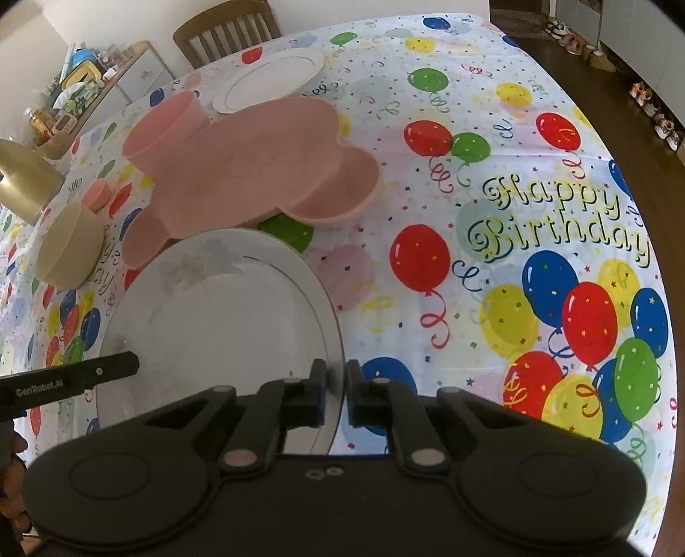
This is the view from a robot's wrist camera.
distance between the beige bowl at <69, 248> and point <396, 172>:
13.7 inches
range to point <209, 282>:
7.8 inches
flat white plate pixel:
<269, 77>
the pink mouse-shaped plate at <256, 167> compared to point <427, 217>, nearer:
point <427, 217>
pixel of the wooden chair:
<226, 30>
